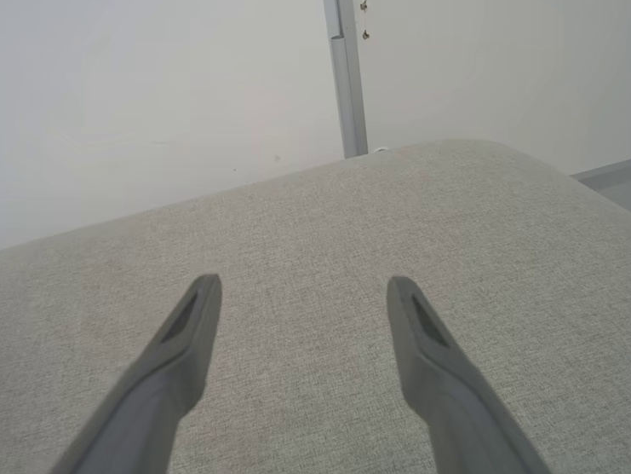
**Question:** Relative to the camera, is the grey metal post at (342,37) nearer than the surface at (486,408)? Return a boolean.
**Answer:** False

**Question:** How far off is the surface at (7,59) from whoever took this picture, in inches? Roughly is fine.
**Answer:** Around 18 inches.

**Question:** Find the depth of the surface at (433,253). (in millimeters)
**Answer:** I'd estimate 299 millimeters.

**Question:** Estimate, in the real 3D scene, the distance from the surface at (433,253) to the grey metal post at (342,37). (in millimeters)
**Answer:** Roughly 419 millimeters in a straight line.

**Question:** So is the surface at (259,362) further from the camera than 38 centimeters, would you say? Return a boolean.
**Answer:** False

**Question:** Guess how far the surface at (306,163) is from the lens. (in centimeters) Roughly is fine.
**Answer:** Somewhere near 62 centimeters.

